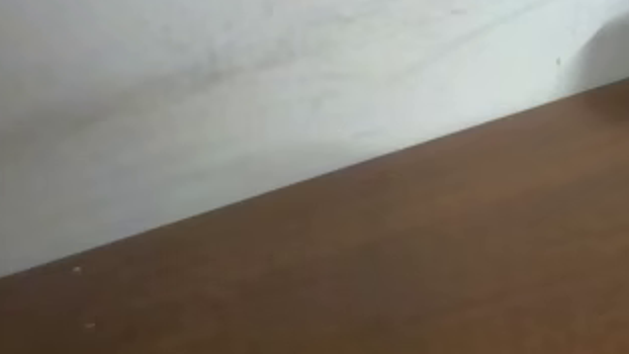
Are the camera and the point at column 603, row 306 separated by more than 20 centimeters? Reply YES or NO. YES
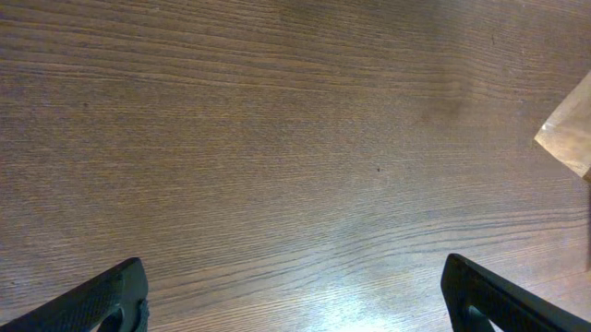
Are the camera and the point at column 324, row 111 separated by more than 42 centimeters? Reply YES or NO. NO
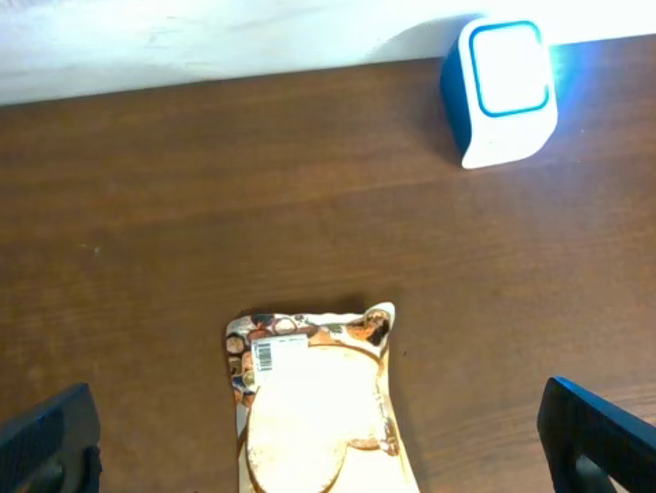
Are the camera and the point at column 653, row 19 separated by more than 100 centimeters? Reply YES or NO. NO
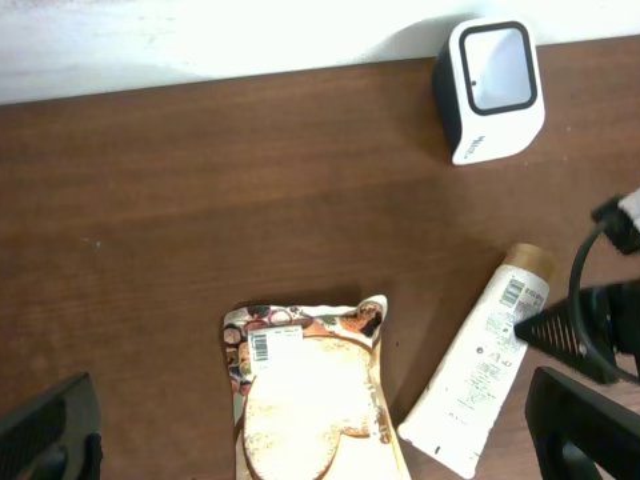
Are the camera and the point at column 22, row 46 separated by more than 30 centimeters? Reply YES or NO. YES
